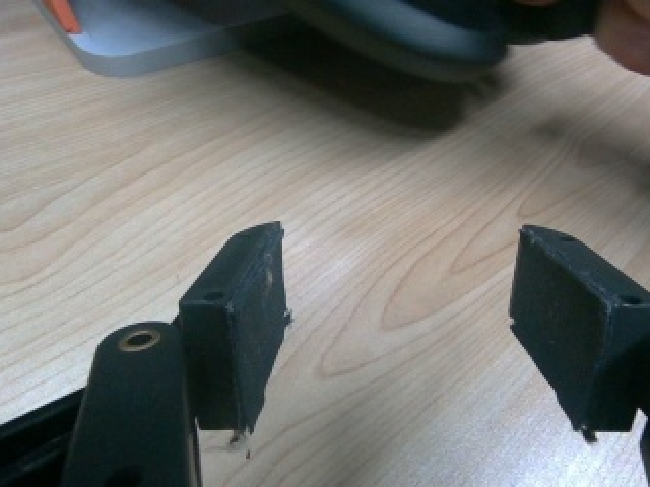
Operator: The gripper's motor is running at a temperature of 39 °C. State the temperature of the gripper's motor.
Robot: 39 °C
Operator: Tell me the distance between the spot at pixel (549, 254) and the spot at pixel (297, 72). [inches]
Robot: 8.2 inches
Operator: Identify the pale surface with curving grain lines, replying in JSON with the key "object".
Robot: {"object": "wood-grain tabletop"}
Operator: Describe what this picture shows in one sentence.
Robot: A close view of a light wood-grain surface with two black gripper fingers in the foreground and a blurry dark object held by a hand at the top.
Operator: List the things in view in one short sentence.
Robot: There are two black gripper fingers, a wood-grain surface, a blurry dark object, part of a hand, and a grey item with an orange part.
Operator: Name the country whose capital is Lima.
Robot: Lima is the capital of Peru.
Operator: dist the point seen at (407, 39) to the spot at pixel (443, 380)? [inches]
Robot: 5.3 inches
